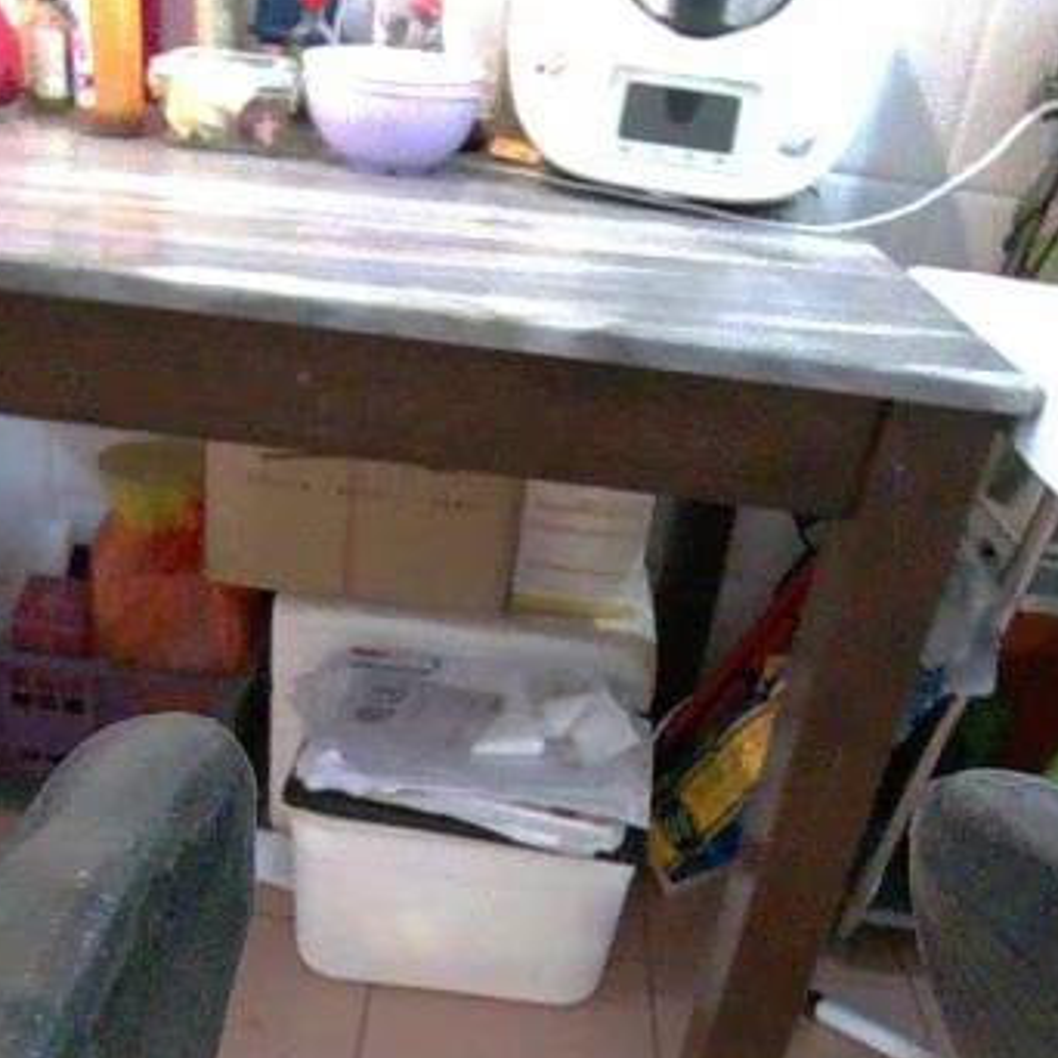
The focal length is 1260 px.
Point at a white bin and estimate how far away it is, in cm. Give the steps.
Location: (456, 855)
Opposite edges: (293, 888), (610, 943)
Size in the image = sqrt((610 - 293)^2 + (943 - 888)^2) = 322 px
Real size: about 29.0 cm
Depth = focal length * real size / size in the image = 1260 * 29.0 / 322 = 113.5 cm
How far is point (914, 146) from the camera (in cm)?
123.8
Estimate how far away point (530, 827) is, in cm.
104.8
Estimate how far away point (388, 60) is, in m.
0.966
